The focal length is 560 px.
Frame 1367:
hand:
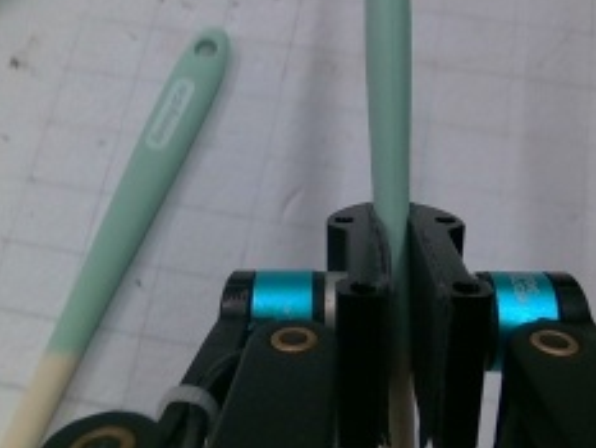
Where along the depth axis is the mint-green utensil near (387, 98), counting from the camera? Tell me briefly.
The mint-green utensil near (387, 98) sits 8.9 centimeters from the camera.
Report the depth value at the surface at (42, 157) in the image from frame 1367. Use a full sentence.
The z-distance from the camera to the surface at (42, 157) in the image from frame 1367 is 17.7 centimeters.
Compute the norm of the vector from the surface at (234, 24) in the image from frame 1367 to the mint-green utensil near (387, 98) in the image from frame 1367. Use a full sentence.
The distance from the surface at (234, 24) in the image from frame 1367 to the mint-green utensil near (387, 98) in the image from frame 1367 is 11.1 centimeters.
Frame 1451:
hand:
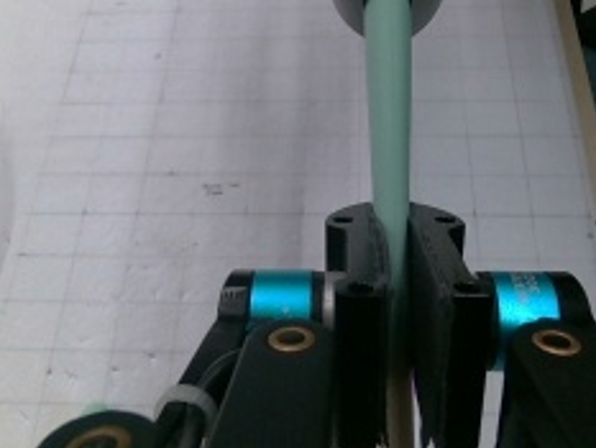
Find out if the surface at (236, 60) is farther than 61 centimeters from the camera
No
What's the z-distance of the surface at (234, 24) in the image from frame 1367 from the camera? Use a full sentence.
Measured from the camera, the surface at (234, 24) in the image from frame 1367 is 18.4 centimeters away.
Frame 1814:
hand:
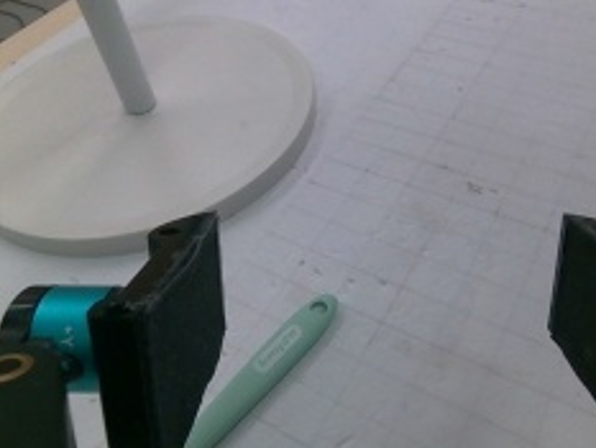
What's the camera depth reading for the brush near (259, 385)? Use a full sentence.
The brush near (259, 385) lies at roughly 21.4 centimeters from the camera.
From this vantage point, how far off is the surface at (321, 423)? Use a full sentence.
In camera coordinates, the surface at (321, 423) has a depth of 20.7 centimeters.
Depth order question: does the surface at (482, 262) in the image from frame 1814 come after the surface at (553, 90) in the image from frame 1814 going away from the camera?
No
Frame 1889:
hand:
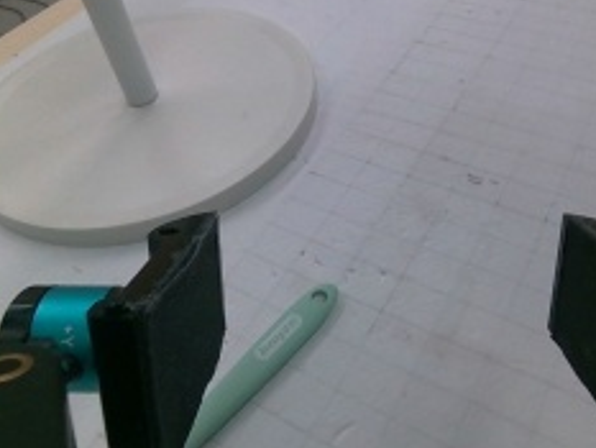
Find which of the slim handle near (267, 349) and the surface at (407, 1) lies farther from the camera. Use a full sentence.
Comparing how far the slim handle near (267, 349) and the surface at (407, 1) are from the camera, the farther is the surface at (407, 1).
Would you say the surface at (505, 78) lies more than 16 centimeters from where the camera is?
Yes
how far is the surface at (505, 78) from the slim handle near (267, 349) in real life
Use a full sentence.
A straight line from the slim handle near (267, 349) to the surface at (505, 78) would be 22.1 centimeters long.
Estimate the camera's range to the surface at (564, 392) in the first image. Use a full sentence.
The camera sees the surface at (564, 392) in the first image at a depth of 6.1 centimeters.
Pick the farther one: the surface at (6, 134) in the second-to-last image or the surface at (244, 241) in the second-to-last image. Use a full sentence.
Measured from the camera, the farther of the surface at (6, 134) in the second-to-last image and the surface at (244, 241) in the second-to-last image is the surface at (6, 134) in the second-to-last image.
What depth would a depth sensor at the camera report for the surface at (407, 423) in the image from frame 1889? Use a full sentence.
The distance between the camera and the surface at (407, 423) in the image from frame 1889 comes out to 20.1 centimeters.
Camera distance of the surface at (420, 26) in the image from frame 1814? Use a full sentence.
The depth of the surface at (420, 26) in the image from frame 1814 is 38.0 centimeters.
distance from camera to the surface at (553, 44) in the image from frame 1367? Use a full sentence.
From where the picture was taken, the surface at (553, 44) in the image from frame 1367 is about 17.2 centimeters away.
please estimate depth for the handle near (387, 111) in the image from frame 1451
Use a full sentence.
Seen from the camera, the handle near (387, 111) in the image from frame 1451 lies at a depth of 9.0 centimeters.
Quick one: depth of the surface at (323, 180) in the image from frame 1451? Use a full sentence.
The scene depth at the surface at (323, 180) in the image from frame 1451 is 23.9 centimeters.
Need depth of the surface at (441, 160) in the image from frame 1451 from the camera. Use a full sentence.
The surface at (441, 160) in the image from frame 1451 appears at a camera distance of 23.8 centimeters.
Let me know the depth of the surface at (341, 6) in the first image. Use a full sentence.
From where the picture was taken, the surface at (341, 6) in the first image is about 18.2 centimeters away.
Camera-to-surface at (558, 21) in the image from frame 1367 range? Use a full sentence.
The distance between the camera and the surface at (558, 21) in the image from frame 1367 comes out to 17.4 centimeters.
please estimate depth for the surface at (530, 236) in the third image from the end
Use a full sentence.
The surface at (530, 236) in the third image from the end has a depth from the camera of 21.9 centimeters.
